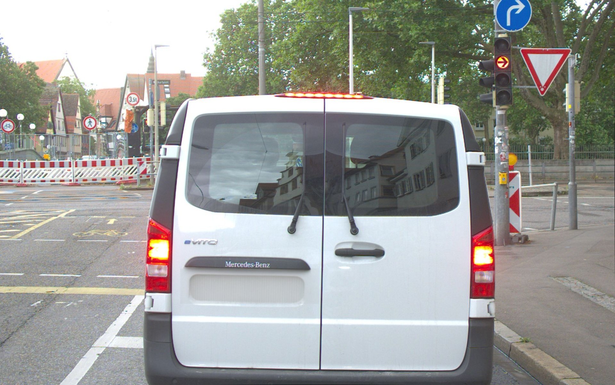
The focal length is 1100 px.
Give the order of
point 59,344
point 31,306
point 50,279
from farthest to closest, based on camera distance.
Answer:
point 50,279, point 31,306, point 59,344

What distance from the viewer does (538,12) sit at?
43059 millimetres

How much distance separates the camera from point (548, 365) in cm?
831

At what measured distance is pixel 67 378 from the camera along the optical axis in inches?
314

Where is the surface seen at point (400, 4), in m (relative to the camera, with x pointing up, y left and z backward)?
(7.01, -3.63, -42.14)

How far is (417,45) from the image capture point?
4293cm

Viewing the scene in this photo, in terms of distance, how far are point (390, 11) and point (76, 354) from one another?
3477cm

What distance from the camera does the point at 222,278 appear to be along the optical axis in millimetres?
5136

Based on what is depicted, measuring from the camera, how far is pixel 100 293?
41.9 feet

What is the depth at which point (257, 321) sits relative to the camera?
514 centimetres

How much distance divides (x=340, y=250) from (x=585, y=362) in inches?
158

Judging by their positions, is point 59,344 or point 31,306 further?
point 31,306

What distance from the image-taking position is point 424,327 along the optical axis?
5.22m

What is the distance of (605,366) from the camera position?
8301mm

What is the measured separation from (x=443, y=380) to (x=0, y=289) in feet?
28.6

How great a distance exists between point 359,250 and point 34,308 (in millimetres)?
7122

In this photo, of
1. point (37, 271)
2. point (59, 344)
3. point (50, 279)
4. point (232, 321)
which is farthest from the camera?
point (37, 271)

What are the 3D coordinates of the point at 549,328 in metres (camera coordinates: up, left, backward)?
(-1.29, -2.27, -10.19)

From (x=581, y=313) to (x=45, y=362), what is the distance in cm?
567

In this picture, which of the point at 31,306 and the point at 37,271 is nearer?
the point at 31,306

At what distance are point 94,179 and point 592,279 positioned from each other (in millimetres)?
34470

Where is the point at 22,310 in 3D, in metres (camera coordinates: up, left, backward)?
(-1.25, 2.92, -11.35)

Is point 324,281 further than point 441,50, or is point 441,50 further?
point 441,50
